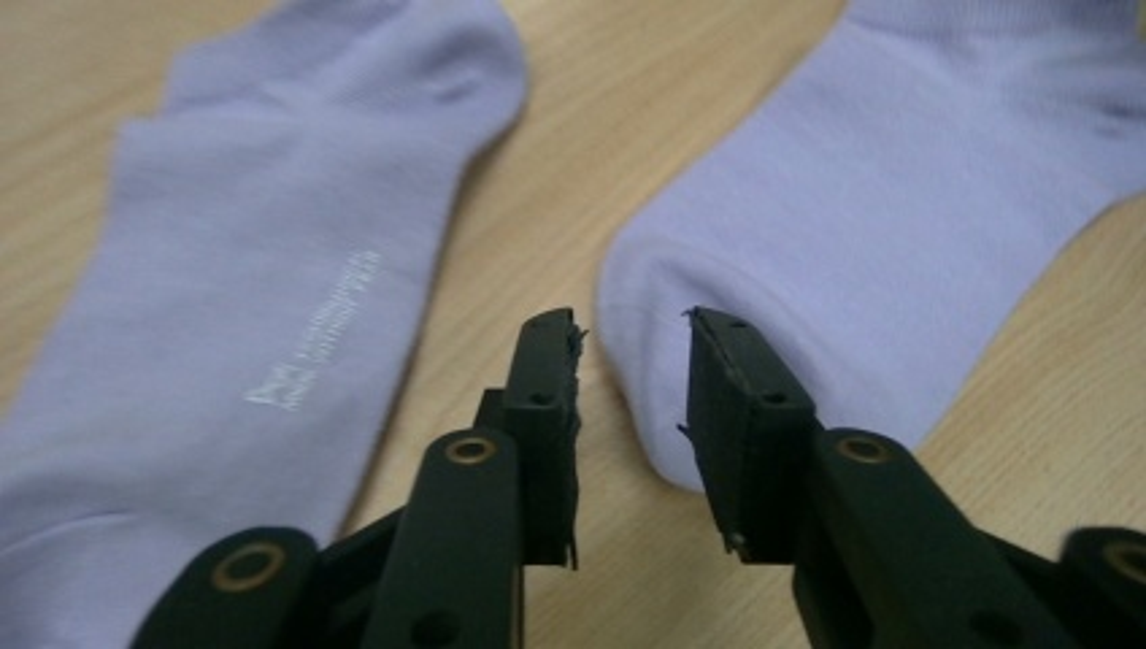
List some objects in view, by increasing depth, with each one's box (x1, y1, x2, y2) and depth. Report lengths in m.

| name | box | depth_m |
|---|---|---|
| light purple sock | [0, 0, 524, 649] | 0.131 |
| light purple sock | [597, 0, 1146, 489] | 0.151 |

